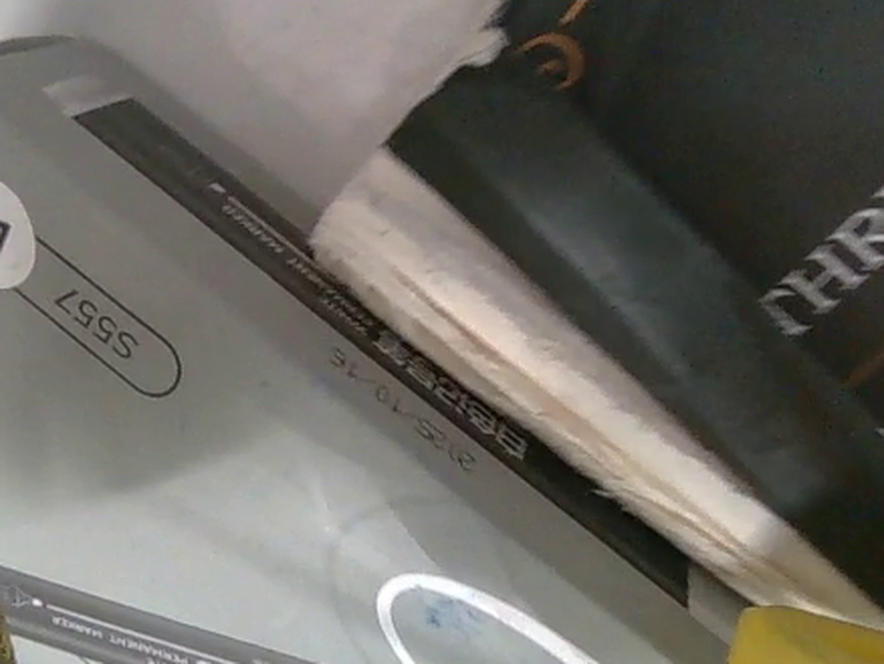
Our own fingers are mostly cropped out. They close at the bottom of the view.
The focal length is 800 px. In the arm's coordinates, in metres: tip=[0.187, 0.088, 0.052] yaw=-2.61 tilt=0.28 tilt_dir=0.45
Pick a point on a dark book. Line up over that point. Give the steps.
Dark book: pixel (765, 176)
Spot straight below the gripper: (381, 607)
Gap right in the image: about 0.036 m
Gap up in the image: about 0.053 m
Image right, in the arm's axes = (cos(yaw), sin(yaw)) = (cos(-2.61), sin(-2.61)) = (-0.862, -0.507)
Image up, in the arm's axes = (-sin(yaw), cos(yaw)) = (0.507, -0.862)
Move = gap right * image right + gap up * image up = 0.036 * (-0.862, -0.507) + 0.053 * (0.507, -0.862) = (-0.004, -0.064) m
New position = tip + move = (0.187, 0.088) + (-0.004, -0.064) = (0.183, 0.024) m
Length of the move = sqrt((-0.004)^2 + (-0.064)^2) = 0.064 m
Already lined up (within 0.02 m)? 0.064 >= 0.02, so no
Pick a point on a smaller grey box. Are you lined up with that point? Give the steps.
Smaller grey box: pixel (223, 459)
Spot straight below the gripper: (381, 607)
Gap right in the image: about -0.021 m
Gap up in the image: about 0.018 m
Image right, in the arm's axes = (cos(yaw), sin(yaw)) = (cos(-2.61), sin(-2.61)) = (-0.862, -0.507)
Image up, in the arm's axes = (-sin(yaw), cos(yaw)) = (0.507, -0.862)
Move = gap right * image right + gap up * image up = -0.021 * (-0.862, -0.507) + 0.018 * (0.507, -0.862) = (0.027, -0.005) m
New position = tip + move = (0.187, 0.088) + (0.027, -0.005) = (0.214, 0.083) m
Length of the move = sqrt(0.027^2 + (-0.005)^2) = 0.027 m
Lined up (within 0.02 m)? 0.027 >= 0.02, so no
